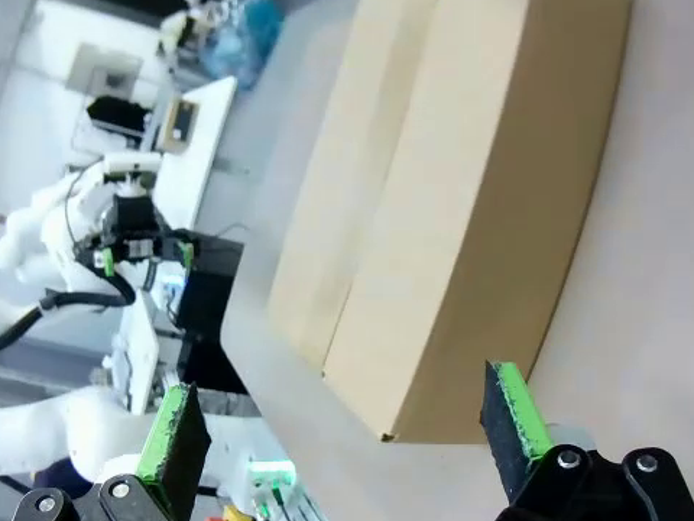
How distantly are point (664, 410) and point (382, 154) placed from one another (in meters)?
0.267

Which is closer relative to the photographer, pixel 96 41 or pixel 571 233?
pixel 571 233

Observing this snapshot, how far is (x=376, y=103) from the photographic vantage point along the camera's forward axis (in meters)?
0.425

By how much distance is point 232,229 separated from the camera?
301.2cm

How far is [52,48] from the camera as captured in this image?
148.51 inches

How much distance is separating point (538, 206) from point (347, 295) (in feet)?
0.506

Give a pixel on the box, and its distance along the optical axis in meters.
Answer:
[464, 210], 0.298 meters

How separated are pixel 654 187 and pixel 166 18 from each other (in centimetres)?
468.2

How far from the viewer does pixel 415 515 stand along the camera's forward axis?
414 mm

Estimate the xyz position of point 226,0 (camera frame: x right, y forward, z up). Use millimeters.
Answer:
(-851, 3416, 1874)

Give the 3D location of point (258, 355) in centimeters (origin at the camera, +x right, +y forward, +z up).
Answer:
(-13.3, 77.9, -14.3)

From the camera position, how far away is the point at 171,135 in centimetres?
183.6

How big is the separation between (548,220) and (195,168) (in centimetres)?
155.4

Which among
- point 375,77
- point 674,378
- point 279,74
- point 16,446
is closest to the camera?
point 674,378

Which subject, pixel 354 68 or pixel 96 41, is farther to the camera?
pixel 96 41

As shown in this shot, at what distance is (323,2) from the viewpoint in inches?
112.28

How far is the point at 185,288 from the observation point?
1740mm

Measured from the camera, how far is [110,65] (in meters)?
4.012
